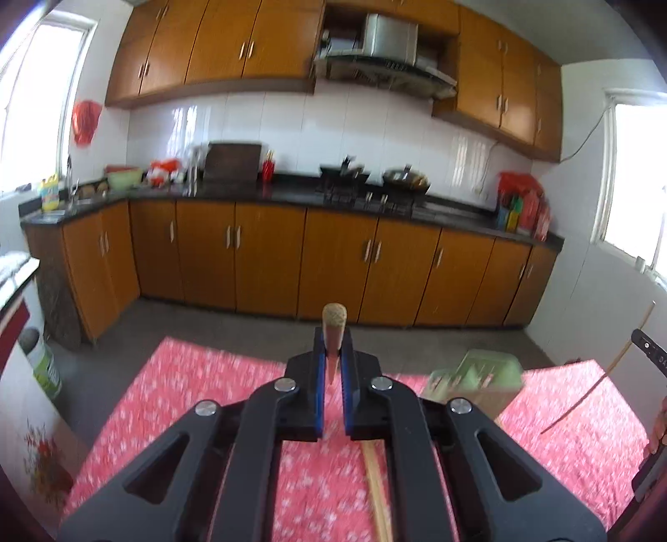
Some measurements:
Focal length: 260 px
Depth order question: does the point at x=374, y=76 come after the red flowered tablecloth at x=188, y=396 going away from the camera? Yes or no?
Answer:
yes
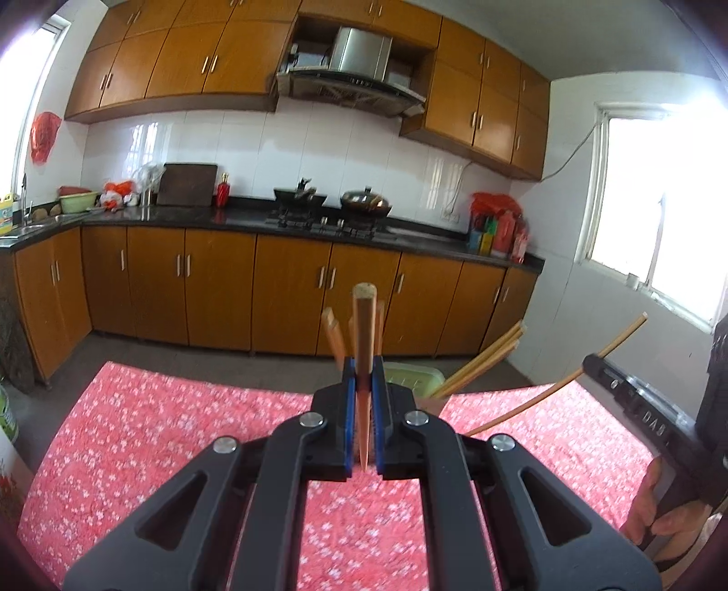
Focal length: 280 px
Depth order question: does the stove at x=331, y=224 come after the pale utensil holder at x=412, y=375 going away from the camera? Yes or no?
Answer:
yes
